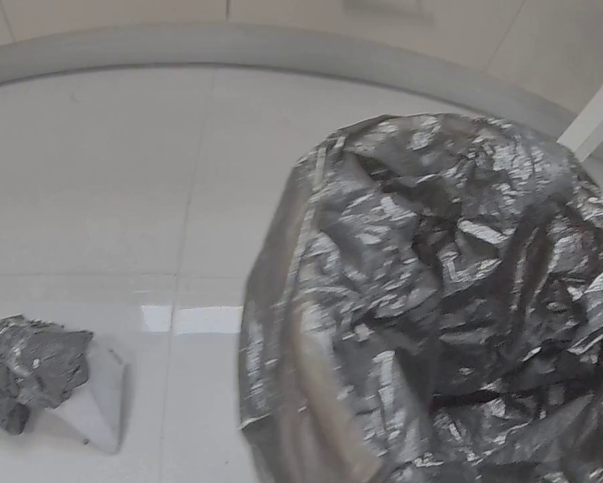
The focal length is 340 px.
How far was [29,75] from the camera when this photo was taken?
1.897 feet

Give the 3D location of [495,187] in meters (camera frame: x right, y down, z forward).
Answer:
(0.100, -0.032, 0.171)

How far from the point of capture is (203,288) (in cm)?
37.7

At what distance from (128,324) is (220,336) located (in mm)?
103

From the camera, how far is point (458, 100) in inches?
27.87

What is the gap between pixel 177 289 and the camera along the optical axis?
0.371 metres

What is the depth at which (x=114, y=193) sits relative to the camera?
1.433 ft

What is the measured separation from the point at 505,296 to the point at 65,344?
331 millimetres

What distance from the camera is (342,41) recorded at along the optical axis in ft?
1.894

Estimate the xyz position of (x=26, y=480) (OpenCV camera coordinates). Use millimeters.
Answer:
(-280, 219, 224)

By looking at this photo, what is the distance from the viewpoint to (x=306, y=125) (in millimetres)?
569

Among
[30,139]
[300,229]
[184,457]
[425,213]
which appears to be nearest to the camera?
[300,229]

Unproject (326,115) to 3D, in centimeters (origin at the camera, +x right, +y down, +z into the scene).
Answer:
(4.2, -21.7, 59.6)

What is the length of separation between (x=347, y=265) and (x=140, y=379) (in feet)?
0.953

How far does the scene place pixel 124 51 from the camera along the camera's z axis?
0.585 meters

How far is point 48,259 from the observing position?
0.368 metres

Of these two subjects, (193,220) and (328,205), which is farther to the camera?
(193,220)

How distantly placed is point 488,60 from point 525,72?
0.084 meters

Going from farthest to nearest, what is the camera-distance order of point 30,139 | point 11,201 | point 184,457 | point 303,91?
point 303,91
point 30,139
point 11,201
point 184,457

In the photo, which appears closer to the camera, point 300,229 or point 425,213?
point 300,229

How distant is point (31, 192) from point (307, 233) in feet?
1.634

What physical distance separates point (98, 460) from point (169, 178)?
36.0cm

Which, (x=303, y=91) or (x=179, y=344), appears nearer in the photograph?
(x=179, y=344)
